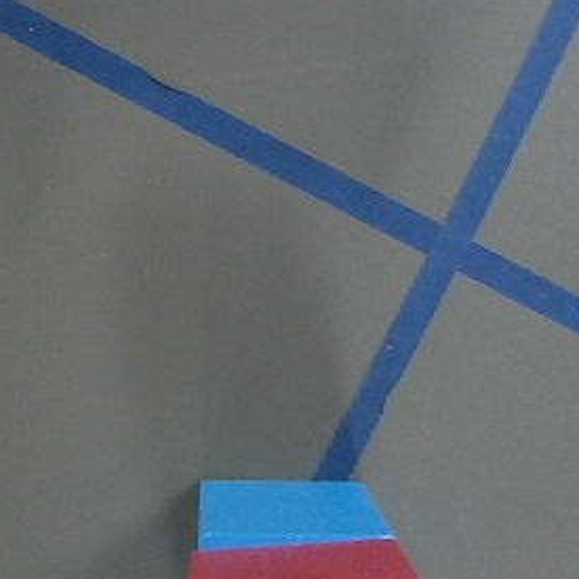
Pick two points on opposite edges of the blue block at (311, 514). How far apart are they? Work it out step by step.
Actual span ≈ 4.7 cm
Opposite edges: (201, 514), (380, 514)
Span in the image = 380 - 201 = 179 px
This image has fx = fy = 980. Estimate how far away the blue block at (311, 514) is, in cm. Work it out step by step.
Depth = focal length × actual span / span in the image = 980 × 4.7 / 179 = 25.7 cm
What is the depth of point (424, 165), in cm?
28.9
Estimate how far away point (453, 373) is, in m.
0.291
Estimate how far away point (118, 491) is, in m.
0.286
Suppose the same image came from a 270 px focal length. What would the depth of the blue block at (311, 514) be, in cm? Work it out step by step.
Depth = focal length × actual span / span in the image = 270 × 4.7 / 179 = 7.1 cm
